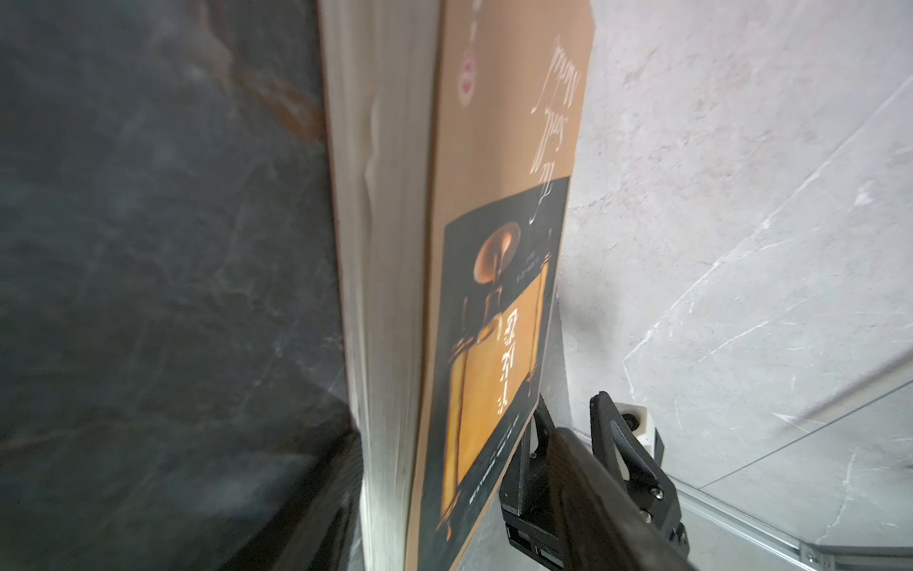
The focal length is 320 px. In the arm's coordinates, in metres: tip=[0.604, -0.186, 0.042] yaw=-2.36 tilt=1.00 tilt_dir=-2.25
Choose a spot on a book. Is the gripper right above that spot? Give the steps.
Book: at (493, 346)
Spot straight below the gripper: (438, 447)
Offset right in the image ≈ 0.037 m
Offset up in the image ≈ 0.012 m
Image right, in the arm's axes = (cos(yaw), sin(yaw)) = (cos(-2.36), sin(-2.36)) = (-0.710, -0.704)
Image up, in the arm's axes = (-sin(yaw), cos(yaw)) = (0.704, -0.710)
Move = offset right · image right + offset up · image up = 0.037 · (-0.710, -0.704) + 0.012 · (0.704, -0.710) = (-0.018, -0.035) m
New position = tip + move = (0.604, -0.186) + (-0.018, -0.035) = (0.586, -0.221) m
Length of the move = √((-0.018)² + (-0.035)²) = 0.039 m
Lined up (within 0.02 m)? 0.039 ≥ 0.02, so no
